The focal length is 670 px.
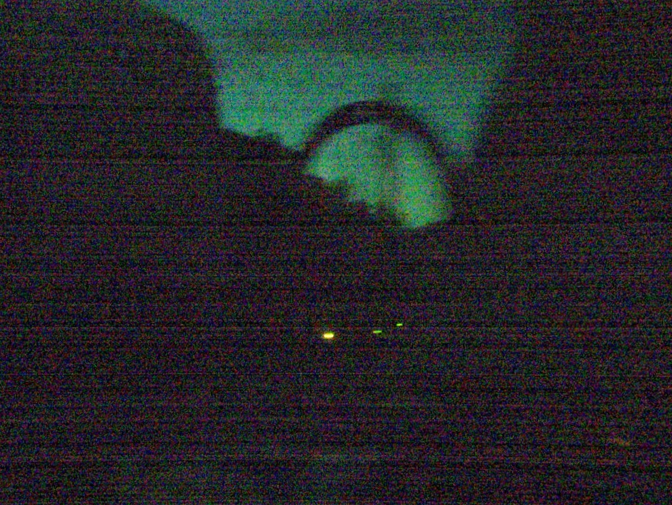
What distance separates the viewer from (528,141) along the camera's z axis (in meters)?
2.71

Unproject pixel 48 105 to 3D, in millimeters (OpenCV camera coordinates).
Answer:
(-1258, -619, 2842)

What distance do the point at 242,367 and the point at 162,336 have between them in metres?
0.97

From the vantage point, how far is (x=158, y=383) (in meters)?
4.09

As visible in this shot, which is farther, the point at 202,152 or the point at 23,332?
the point at 202,152

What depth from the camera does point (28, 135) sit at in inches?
113

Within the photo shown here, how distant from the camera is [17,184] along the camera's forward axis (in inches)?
114

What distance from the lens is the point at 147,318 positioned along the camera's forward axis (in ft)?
10.4

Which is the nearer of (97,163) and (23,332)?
(23,332)

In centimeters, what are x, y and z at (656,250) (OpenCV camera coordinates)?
(108, 0, 245)

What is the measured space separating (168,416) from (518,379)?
1.79 metres

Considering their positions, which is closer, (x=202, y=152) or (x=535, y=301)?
(x=535, y=301)

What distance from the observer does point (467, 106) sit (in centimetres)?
283

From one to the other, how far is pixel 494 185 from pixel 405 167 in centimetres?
41

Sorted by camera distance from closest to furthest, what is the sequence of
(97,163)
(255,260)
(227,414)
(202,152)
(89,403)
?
(89,403), (97,163), (227,414), (202,152), (255,260)

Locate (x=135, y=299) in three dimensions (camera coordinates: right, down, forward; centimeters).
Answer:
(-112, 25, 359)

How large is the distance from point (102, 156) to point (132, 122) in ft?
0.97

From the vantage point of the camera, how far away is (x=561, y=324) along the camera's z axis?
8.73 feet

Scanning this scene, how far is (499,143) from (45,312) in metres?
2.23

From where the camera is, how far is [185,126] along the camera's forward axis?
3.91m

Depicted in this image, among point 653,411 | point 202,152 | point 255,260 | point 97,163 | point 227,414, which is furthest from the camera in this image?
point 255,260

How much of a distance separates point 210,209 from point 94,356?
1299 millimetres

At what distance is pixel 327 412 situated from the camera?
3.64 meters
